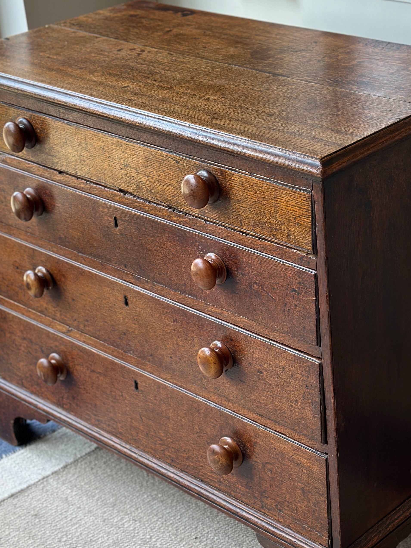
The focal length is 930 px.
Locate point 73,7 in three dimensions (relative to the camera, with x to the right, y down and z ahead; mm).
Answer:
(-346, -700, 2413)

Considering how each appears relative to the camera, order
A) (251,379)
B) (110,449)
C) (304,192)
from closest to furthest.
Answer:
(304,192) < (251,379) < (110,449)

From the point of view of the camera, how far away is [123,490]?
6.40 ft

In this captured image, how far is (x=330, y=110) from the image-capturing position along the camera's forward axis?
1.36m

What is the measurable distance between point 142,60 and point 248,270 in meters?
0.48

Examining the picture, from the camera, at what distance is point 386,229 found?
1361 mm

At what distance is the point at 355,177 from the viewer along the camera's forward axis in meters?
1.28

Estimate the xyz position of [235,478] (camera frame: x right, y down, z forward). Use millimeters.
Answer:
(51, 353, 1615)

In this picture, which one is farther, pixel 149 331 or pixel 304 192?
pixel 149 331

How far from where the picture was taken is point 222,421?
1580mm

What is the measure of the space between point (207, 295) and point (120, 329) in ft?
0.88

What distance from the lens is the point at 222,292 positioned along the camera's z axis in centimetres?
146

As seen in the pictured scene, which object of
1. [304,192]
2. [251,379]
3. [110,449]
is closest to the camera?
[304,192]

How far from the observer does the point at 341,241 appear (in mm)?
1295

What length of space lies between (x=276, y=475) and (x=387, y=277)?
0.39 meters

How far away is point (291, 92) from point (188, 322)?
1.36ft

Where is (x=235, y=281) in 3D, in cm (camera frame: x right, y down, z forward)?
(5, 1, 143)

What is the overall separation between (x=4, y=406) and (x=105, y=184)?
2.40 feet

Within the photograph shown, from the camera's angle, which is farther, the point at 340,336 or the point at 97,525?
the point at 97,525

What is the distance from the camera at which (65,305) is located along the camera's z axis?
70.9 inches

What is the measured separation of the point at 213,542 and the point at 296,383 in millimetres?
527

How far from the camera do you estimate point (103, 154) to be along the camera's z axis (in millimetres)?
1548

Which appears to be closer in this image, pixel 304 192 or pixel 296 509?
pixel 304 192
